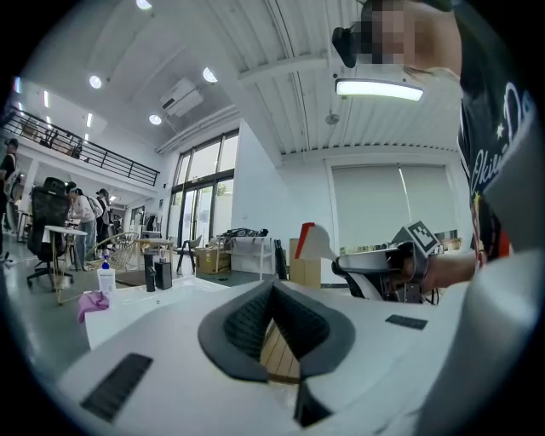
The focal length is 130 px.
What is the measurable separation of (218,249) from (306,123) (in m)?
2.857

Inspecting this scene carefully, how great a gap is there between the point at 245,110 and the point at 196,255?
2693mm

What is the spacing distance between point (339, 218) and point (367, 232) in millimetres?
659

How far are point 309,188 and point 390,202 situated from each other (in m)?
1.811

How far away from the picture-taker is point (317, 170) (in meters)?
2.623

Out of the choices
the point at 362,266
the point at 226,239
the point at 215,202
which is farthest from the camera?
the point at 215,202

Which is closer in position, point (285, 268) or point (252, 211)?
point (285, 268)

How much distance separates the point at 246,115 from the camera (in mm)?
1481

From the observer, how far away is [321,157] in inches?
99.71

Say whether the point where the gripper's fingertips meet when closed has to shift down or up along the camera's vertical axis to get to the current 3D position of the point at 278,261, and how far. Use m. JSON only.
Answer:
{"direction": "down", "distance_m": 0.861}

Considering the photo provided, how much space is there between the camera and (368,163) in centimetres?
233.3

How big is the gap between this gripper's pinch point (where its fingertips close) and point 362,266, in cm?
15.1

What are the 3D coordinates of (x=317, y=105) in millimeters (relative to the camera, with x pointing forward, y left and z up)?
(1485, -679, 1602)

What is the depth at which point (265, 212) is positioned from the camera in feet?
9.267

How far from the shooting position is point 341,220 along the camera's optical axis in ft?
7.848

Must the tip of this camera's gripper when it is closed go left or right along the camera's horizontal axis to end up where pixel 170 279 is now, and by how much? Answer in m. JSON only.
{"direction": "left", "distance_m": 0.500}

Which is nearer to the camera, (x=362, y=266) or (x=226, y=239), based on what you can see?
(x=362, y=266)

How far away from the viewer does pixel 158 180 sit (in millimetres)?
4695

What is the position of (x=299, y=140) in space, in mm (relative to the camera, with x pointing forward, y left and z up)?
(2332, -567, 1467)

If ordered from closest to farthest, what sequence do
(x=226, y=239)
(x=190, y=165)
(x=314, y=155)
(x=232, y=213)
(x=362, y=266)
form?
(x=362, y=266) → (x=226, y=239) → (x=314, y=155) → (x=232, y=213) → (x=190, y=165)

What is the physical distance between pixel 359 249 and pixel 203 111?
636.0cm

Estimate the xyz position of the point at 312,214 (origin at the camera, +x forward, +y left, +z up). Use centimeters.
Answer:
(251.1, -84.7, -0.4)

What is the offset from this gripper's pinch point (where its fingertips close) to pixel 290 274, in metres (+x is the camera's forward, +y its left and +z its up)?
(2.237, -0.379, -1.136)

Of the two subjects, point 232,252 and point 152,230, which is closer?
point 232,252

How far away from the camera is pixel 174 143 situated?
14.240 feet

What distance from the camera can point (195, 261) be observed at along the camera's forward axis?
239.6cm

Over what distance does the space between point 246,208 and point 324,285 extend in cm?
235.7
